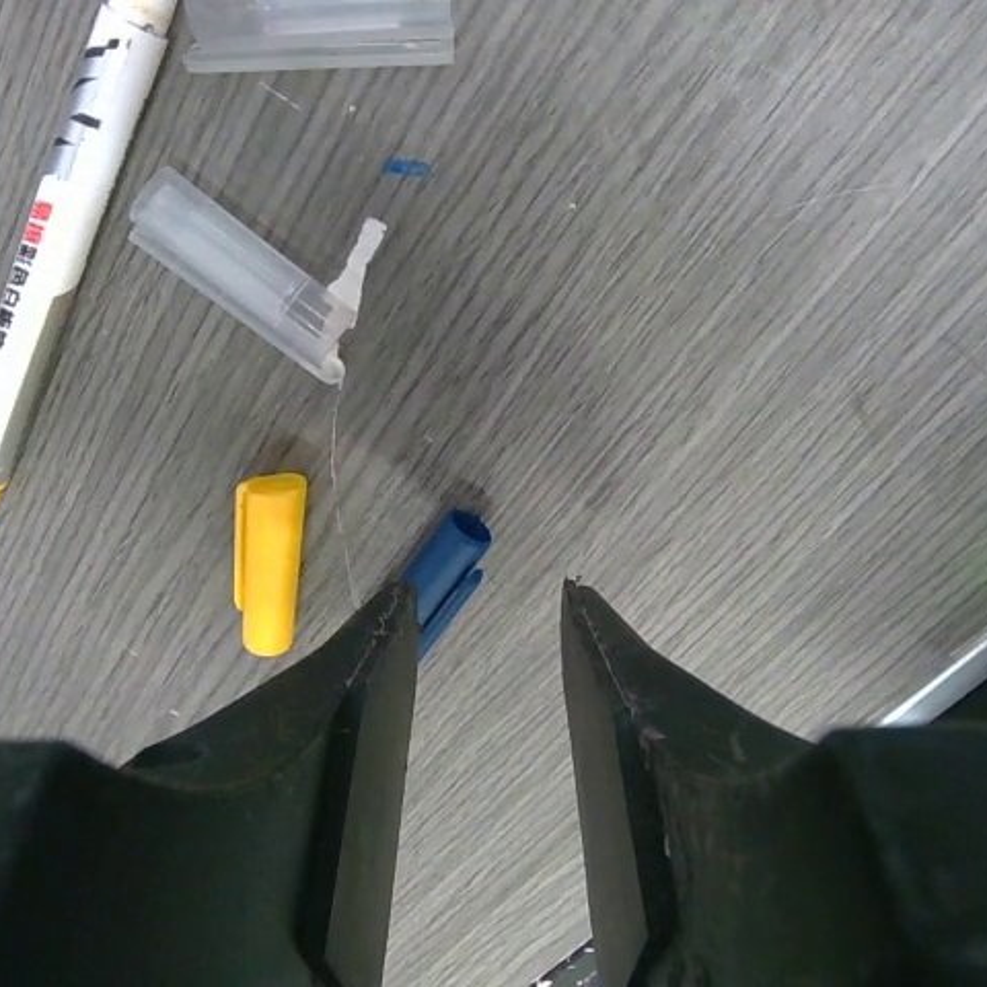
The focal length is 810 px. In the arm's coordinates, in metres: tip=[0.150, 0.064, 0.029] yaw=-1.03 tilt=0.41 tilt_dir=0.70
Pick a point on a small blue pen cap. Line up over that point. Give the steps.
Small blue pen cap: pixel (445, 576)
Spot straight below the gripper: (489, 558)
Offset right in the image ≈ -0.009 m
Offset up in the image ≈ -0.004 m
Image right, in the arm's axes = (cos(yaw), sin(yaw)) = (cos(-1.03), sin(-1.03)) = (0.515, -0.857)
Image up, in the arm's axes = (-sin(yaw), cos(yaw)) = (0.857, 0.515)
Move = offset right × image right + offset up × image up = -0.009 × (0.515, -0.857) + (-0.004) × (0.857, 0.515) = (-0.008, 0.006) m
Target = tip + move = (0.150, 0.064) + (-0.008, 0.006) = (0.142, 0.070) m
Length of the move = √((-0.008)² + 0.006²) = 0.010 m
Lined up before moving (within 0.02 m)? 0.010 < 0.02, so yes
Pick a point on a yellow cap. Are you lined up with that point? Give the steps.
Yellow cap: pixel (270, 502)
Spot straight below the gripper: (489, 558)
Offset right in the image ≈ -0.043 m
Offset up in the image ≈ 0.013 m
Image right, in the arm's axes = (cos(yaw), sin(yaw)) = (cos(-1.03), sin(-1.03)) = (0.515, -0.857)
Image up, in the arm's axes = (-sin(yaw), cos(yaw)) = (0.857, 0.515)
Move = offset right × image right + offset up × image up = -0.043 × (0.515, -0.857) + 0.013 × (0.857, 0.515) = (-0.011, 0.044) m
Target = tip + move = (0.150, 0.064) + (-0.011, 0.044) = (0.139, 0.108) m
Length of the move = √((-0.011)² + 0.044²) = 0.045 m
Lined up (within 0.02 m)? 0.045 ≥ 0.02, so no
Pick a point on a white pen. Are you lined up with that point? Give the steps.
White pen: pixel (128, 35)
Spot straight below the gripper: (489, 558)
Offset right in the image ≈ -0.054 m
Offset up in the image ≈ 0.092 m
Image right, in the arm's axes = (cos(yaw), sin(yaw)) = (cos(-1.03), sin(-1.03)) = (0.515, -0.857)
Image up, in the arm's axes = (-sin(yaw), cos(yaw)) = (0.857, 0.515)
Move = offset right × image right + offset up × image up = -0.054 × (0.515, -0.857) + 0.092 × (0.857, 0.515) = (0.051, 0.094) m
Target = tip + move = (0.150, 0.064) + (0.051, 0.094) = (0.201, 0.158) m
Length of the move = √(0.051² + 0.094²) = 0.107 m
Lined up (within 0.02 m)? 0.107 ≥ 0.02, so no
